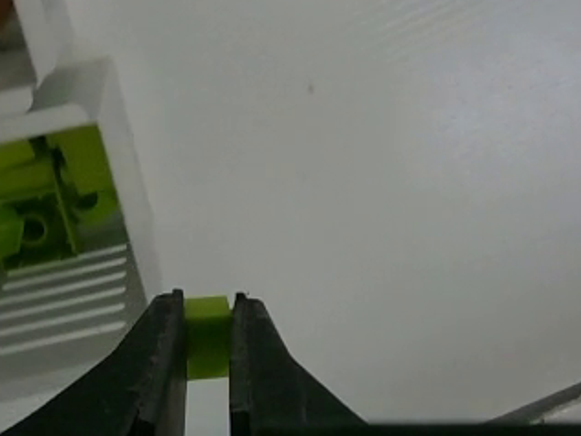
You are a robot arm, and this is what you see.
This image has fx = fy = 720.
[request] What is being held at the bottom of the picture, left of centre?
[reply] It is a small yellow-green block.
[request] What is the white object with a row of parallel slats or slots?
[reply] It is a white plastic container, like a bin or basket.
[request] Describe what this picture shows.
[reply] A dark two-fingered gripper holds a small yellow-green block over a white surface, beside a white container with more green pieces in it.
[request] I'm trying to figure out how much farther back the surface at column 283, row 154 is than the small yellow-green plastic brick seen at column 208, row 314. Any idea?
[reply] 7.0 in.
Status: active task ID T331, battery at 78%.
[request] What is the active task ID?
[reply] T331
